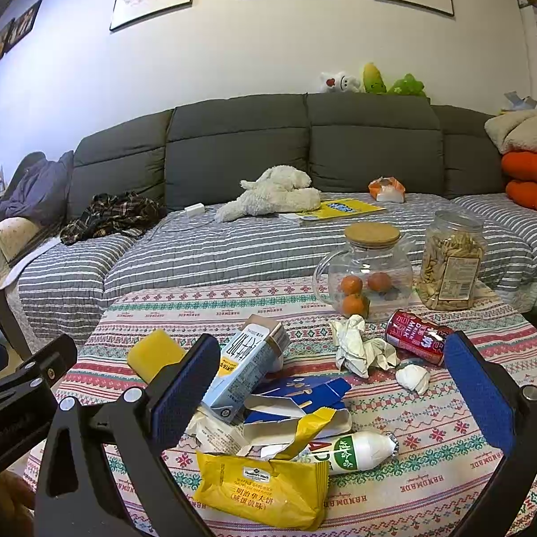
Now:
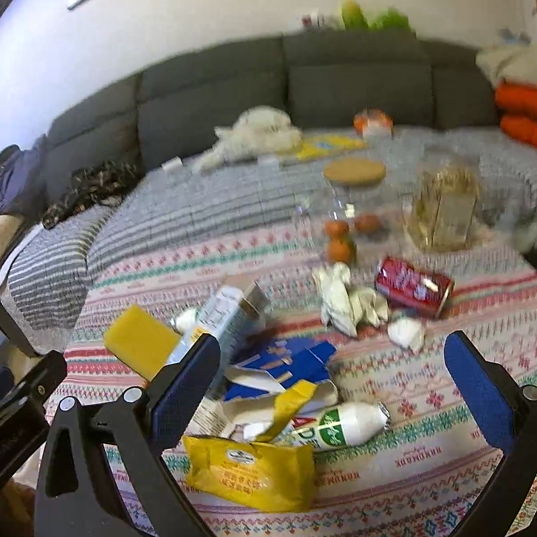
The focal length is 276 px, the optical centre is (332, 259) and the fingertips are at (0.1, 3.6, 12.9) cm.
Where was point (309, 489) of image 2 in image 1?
[321, 506]
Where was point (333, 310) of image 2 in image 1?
[348, 353]
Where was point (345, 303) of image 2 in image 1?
[359, 347]
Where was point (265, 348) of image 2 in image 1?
[284, 383]
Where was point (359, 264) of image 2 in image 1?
[371, 319]
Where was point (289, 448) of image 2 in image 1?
[307, 465]
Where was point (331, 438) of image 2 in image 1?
[344, 461]
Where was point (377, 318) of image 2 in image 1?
[387, 364]
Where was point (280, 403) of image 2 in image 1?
[301, 425]
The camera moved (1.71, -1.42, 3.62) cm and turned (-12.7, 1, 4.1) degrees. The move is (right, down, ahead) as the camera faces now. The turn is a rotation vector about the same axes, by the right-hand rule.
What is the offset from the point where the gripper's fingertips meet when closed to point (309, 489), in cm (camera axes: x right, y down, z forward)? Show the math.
In image 1: (321, 506)
Lens distortion: too large to triangulate
Depth by eye ≈ 14.0 cm
Right of the camera ≈ -1.6 cm
Down from the camera ≈ 15.9 cm
From the fingertips = (right, down, depth) - fingertips = (-1.6, 15.9, 14.0) - (0.1, 3.6, 12.9) = (-1.7, 12.3, 1.1) cm
Between the fingers? no
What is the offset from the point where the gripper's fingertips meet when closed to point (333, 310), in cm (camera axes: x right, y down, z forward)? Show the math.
In image 1: (348, 353)
Lens distortion: too large to triangulate
Depth by eye ≈ 27.4 cm
Right of the camera = (x - centre x) * depth / focal length = (333 - 332) * 27.4 / 276 = 0.1 cm
Down from the camera = (y - centre y) * depth / focal length = (310 - 259) * 27.4 / 276 = 5.1 cm
From the fingertips = (right, down, depth) - fingertips = (0.1, 5.1, 27.4) - (0.1, 3.6, 12.9) = (0.0, 1.5, 14.5) cm
Between the fingers? no
